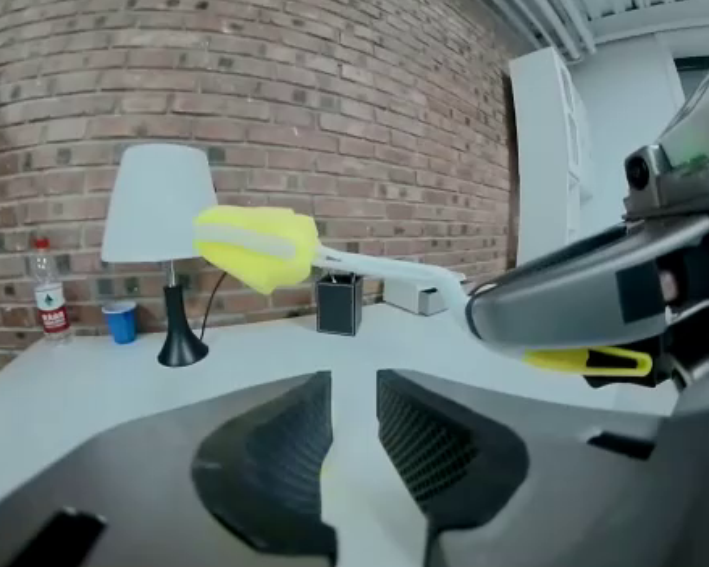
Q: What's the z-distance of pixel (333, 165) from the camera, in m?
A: 0.60 m or so.
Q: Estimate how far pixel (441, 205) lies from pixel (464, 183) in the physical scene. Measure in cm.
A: Somewhere around 18 cm.
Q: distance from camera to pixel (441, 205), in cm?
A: Pixel (441, 205) sits about 85 cm away.
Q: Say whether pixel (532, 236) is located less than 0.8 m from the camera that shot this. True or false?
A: False
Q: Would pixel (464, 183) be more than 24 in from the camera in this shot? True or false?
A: True
